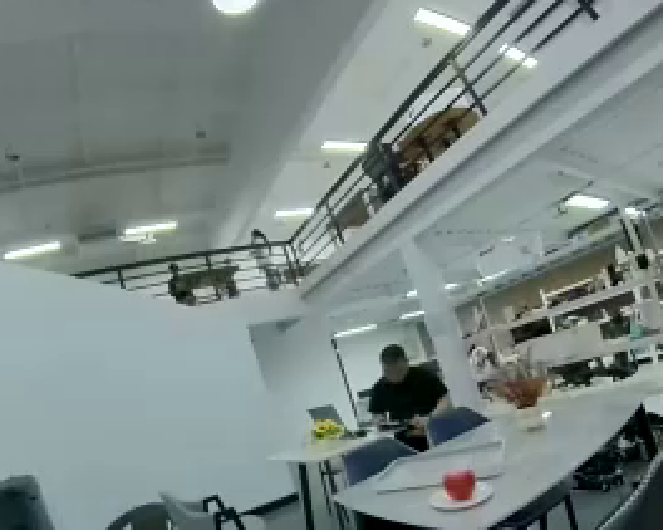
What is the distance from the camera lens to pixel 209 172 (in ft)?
24.877

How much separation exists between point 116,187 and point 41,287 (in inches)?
168.72

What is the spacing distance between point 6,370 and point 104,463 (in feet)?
4.083

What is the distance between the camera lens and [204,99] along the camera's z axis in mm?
6132

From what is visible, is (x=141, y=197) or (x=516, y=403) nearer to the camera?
(x=516, y=403)

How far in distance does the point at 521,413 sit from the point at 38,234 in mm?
8574

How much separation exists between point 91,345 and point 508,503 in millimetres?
3467

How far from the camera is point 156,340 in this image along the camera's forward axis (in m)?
3.399

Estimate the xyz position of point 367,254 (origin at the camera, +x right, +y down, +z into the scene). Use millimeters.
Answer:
(449, -128, 4926)

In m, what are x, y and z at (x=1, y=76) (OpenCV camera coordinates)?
(-4.017, -2.877, 3.927)

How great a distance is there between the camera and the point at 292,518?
2977 mm

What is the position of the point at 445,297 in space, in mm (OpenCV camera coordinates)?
(1205, 308, 4137)

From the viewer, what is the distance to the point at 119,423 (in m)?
2.825

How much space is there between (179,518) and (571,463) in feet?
5.661

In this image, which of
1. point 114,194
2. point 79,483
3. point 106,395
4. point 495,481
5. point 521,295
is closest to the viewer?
point 495,481

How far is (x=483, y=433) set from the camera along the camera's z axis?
1441 millimetres

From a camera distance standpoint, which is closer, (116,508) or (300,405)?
(116,508)

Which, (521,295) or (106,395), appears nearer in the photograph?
(106,395)

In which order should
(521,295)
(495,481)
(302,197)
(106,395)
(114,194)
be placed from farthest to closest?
(302,197) > (521,295) > (114,194) > (106,395) > (495,481)

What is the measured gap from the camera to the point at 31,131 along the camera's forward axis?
4888 mm

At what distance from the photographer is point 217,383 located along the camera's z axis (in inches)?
140.13

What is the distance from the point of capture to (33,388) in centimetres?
252.1

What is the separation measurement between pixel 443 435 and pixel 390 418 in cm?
96.5
